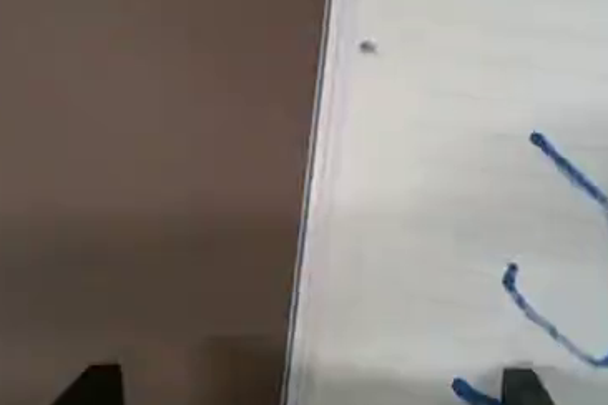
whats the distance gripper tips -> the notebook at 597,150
around 85 mm
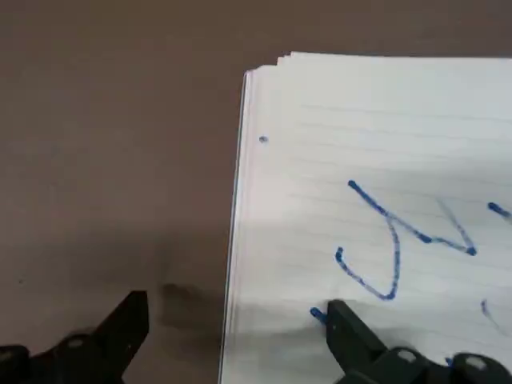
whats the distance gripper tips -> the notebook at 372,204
around 78 mm
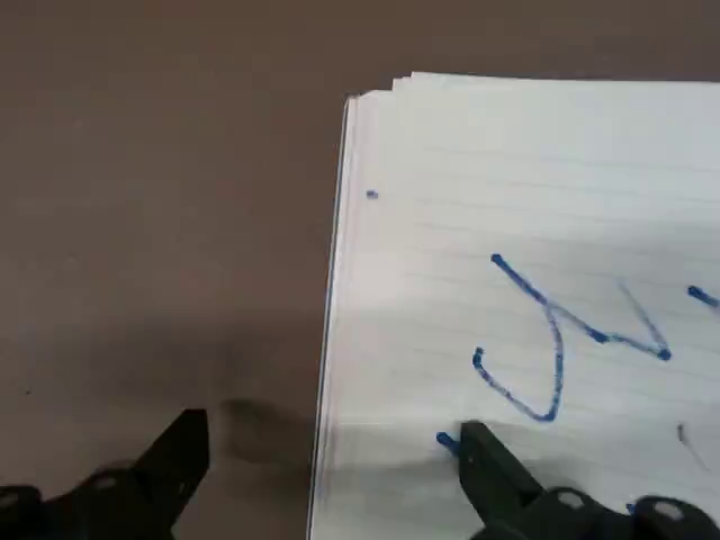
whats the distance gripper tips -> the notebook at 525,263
around 83 mm
